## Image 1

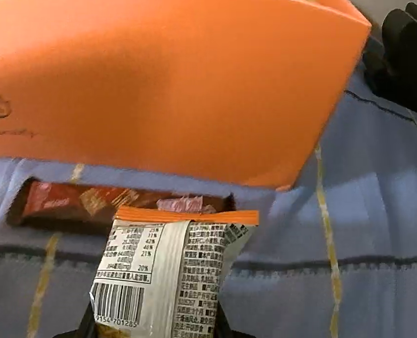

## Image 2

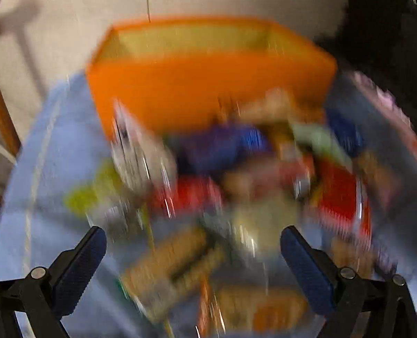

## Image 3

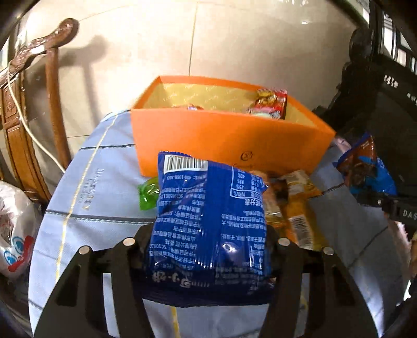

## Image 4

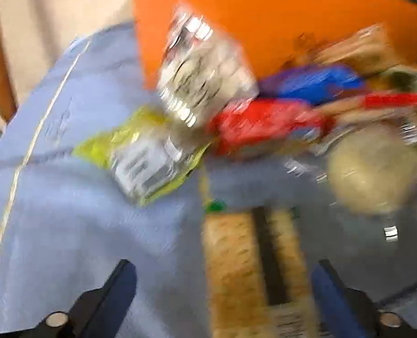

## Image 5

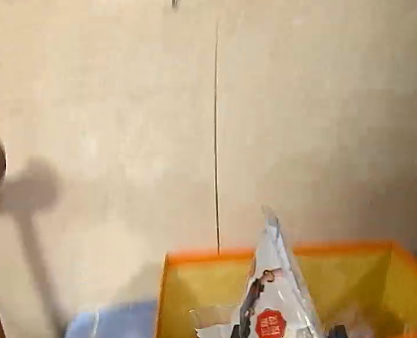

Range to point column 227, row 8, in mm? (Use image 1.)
102 mm
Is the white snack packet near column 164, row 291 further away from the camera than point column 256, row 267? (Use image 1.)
No
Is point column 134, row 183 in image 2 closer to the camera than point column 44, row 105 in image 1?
No
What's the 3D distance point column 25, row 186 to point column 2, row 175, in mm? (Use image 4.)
41 mm
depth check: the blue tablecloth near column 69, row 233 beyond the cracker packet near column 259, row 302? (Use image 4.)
Yes
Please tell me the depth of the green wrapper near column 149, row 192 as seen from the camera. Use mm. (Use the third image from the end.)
192 mm
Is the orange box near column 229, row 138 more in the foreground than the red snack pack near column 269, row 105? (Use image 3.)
Yes
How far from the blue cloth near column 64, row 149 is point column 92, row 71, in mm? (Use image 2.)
143 mm
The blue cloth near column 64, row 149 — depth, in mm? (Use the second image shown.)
261 mm
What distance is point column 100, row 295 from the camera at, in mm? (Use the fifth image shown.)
535 mm
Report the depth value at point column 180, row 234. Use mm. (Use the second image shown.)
188 mm
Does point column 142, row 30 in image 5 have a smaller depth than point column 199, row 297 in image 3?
No
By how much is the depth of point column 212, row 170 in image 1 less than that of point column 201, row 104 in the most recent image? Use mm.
297 mm
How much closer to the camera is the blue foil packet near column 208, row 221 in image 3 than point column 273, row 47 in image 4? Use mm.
168 mm
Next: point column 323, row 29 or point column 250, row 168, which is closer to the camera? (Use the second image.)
Point column 250, row 168
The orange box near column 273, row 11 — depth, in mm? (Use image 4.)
221 mm
